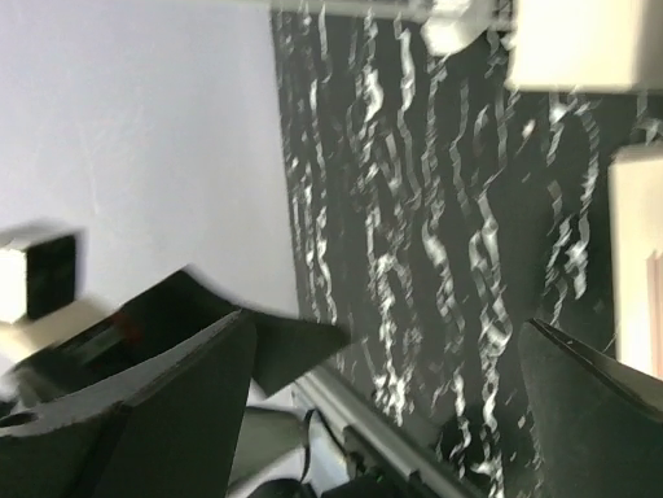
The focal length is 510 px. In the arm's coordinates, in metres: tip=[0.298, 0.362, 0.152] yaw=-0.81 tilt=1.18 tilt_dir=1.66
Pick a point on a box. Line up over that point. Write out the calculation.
Box: at (606, 17)
Where the gripper would land: (620, 281)
Gap right in the image ≈ -0.003 m
Gap up in the image ≈ 0.093 m
Image right, in the arm's axes = (cos(yaw), sin(yaw)) = (cos(-0.81), sin(-0.81)) = (0.689, -0.724)
Image up, in the arm's axes = (-sin(yaw), cos(yaw)) = (0.724, 0.689)
Move = gap right × image right + gap up × image up = -0.003 × (0.689, -0.724) + 0.093 × (0.724, 0.689) = (0.065, 0.066) m
Goal = tip + move = (0.298, 0.362) + (0.065, 0.066) = (0.363, 0.428) m
Distance to move = √(0.065² + 0.066²) = 0.093 m
Lined up before moving (within 0.02 m)? 0.093 ≥ 0.02, so no
